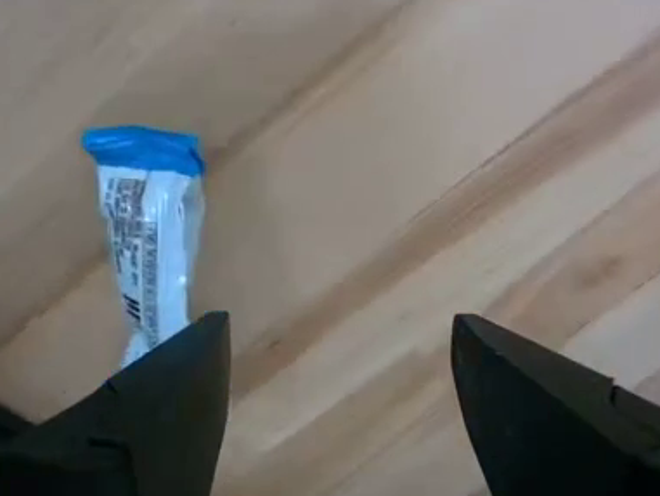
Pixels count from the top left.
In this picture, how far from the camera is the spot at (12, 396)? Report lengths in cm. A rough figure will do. It's about 18 centimeters away.
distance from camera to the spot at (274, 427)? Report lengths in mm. I'd say 211 millimeters.
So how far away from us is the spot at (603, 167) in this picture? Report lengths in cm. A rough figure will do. Around 19 centimeters.
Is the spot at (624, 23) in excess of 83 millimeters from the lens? yes
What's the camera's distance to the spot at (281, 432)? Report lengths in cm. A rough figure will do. Roughly 21 centimeters.
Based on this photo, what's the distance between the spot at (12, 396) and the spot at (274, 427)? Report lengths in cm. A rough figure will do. Best guess: 9 centimeters.
